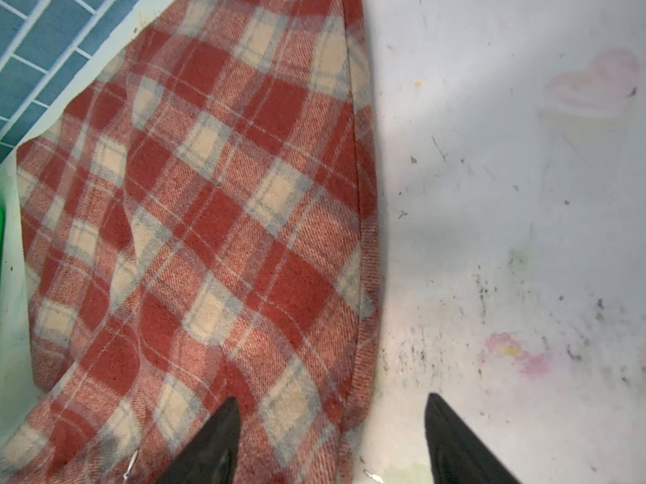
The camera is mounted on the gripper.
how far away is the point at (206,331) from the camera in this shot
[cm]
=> That's 21.4cm.
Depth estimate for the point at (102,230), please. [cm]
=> The depth is 29.7cm.
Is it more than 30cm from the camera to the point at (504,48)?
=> No.
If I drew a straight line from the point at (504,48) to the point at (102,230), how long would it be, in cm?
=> Close to 37.9cm.
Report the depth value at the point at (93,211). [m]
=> 0.309m or so.
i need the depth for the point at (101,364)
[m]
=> It's about 0.254m away.
